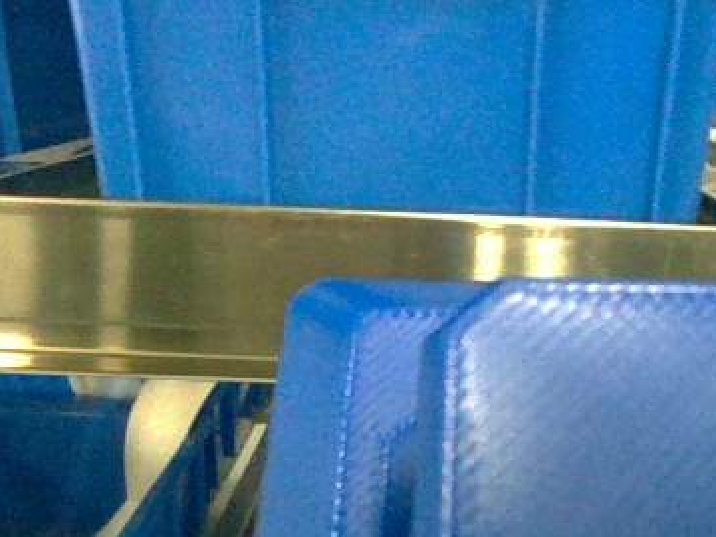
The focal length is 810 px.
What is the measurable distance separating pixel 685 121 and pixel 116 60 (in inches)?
10.86

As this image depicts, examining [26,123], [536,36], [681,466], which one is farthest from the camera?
[26,123]

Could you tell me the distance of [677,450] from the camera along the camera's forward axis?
0.197 feet

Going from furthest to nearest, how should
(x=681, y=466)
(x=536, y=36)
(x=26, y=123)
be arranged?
1. (x=26, y=123)
2. (x=536, y=36)
3. (x=681, y=466)

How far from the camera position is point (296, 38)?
0.401 metres

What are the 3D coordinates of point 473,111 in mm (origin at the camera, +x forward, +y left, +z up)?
(402, -57, 76)

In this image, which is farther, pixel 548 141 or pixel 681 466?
pixel 548 141

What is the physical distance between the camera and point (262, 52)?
0.399 metres

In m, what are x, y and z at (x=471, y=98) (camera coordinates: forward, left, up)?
(0.400, -0.056, 0.083)

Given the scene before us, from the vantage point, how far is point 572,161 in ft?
1.330

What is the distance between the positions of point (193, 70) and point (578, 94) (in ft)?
0.608

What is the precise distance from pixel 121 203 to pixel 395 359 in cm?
36.0

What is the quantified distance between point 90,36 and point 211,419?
2.479 feet

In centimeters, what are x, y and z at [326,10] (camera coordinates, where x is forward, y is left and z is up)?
(39.5, 1.3, 11.9)

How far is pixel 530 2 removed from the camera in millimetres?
384

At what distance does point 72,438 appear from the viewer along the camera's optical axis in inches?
42.98

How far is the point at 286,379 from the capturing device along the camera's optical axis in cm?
7.3

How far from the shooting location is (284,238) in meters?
0.409

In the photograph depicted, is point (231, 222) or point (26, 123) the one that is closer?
point (231, 222)

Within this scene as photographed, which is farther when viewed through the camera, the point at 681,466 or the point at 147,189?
the point at 147,189

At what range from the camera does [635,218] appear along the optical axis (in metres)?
0.411

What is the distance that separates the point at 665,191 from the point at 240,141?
0.216 metres

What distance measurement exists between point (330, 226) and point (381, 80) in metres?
0.075
